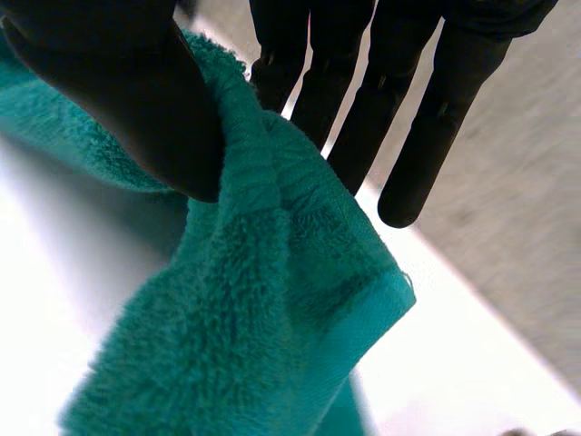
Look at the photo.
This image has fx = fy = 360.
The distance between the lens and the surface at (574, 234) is 457 millimeters.
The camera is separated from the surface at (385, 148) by 609 millimeters.
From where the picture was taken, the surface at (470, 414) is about 340 millimeters away.
